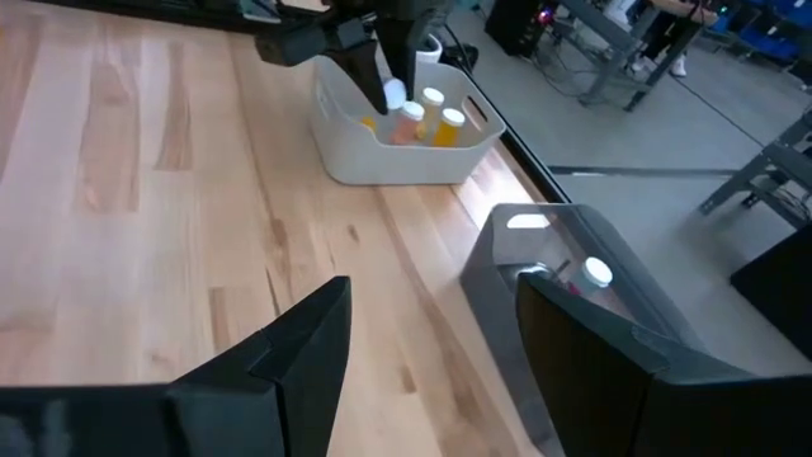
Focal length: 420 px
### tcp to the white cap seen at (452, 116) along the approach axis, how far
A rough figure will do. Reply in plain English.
It's 15 in.

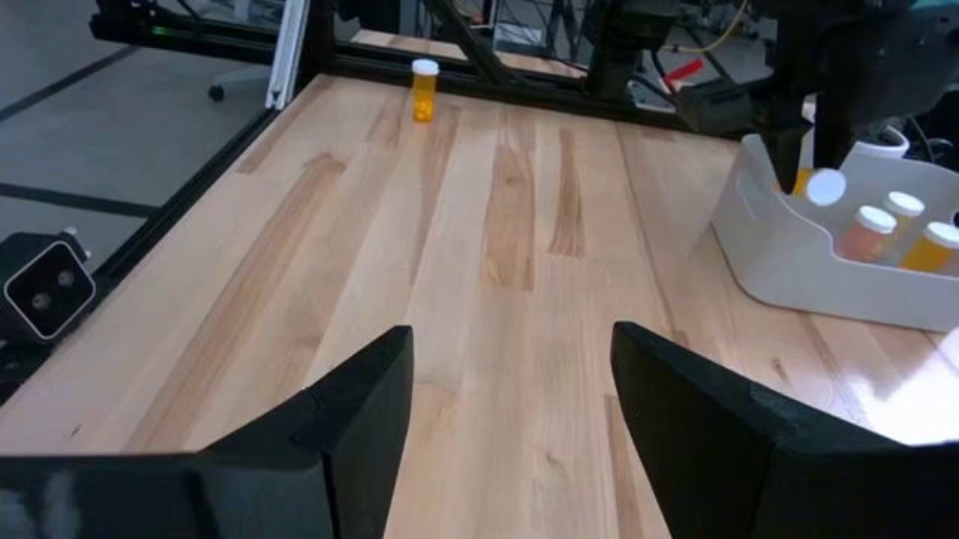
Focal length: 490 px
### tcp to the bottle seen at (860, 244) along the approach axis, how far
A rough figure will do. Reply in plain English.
It's 11 in.

